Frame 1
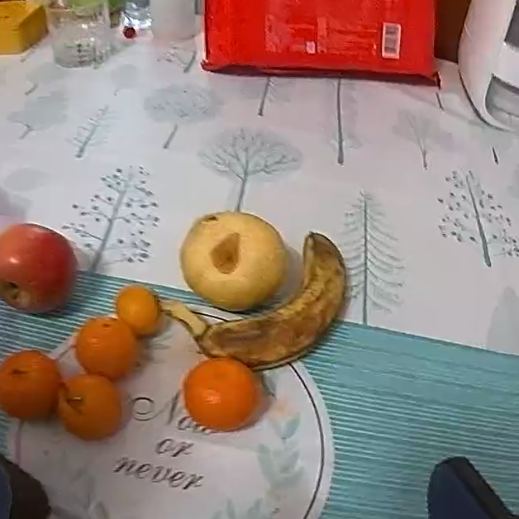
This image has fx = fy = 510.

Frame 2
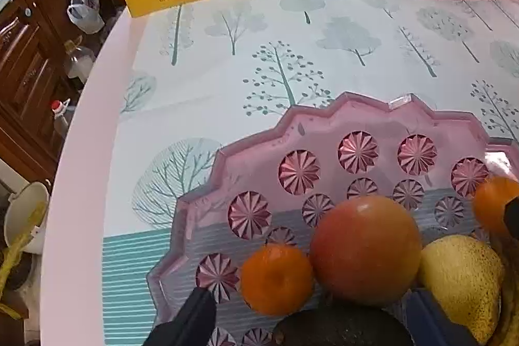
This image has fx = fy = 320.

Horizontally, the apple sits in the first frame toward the left.
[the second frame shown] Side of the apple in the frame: right.
